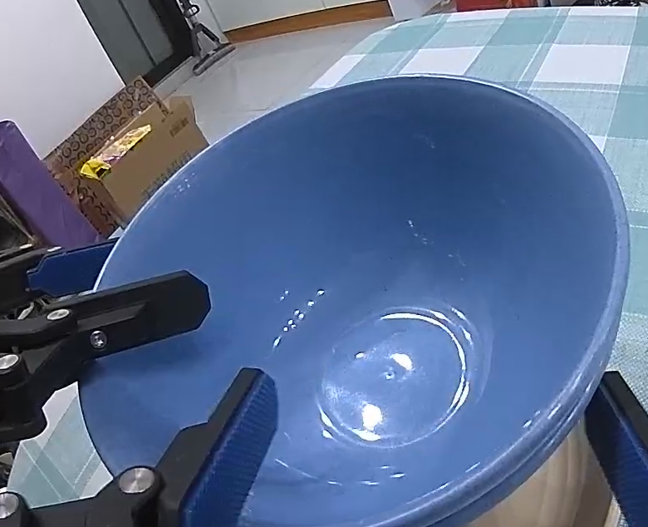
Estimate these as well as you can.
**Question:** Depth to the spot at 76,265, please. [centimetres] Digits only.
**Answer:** 20.1

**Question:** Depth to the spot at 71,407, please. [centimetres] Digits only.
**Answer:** 34.7

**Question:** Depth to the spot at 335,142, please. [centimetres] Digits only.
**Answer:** 19.8

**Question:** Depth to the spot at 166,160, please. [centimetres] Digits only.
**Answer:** 125.8

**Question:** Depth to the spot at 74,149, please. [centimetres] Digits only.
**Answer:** 152.4

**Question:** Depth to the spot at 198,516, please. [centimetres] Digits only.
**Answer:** 7.7

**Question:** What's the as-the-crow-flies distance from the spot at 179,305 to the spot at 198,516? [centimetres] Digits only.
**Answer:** 9.1

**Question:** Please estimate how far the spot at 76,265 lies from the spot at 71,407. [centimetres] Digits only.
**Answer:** 20.2

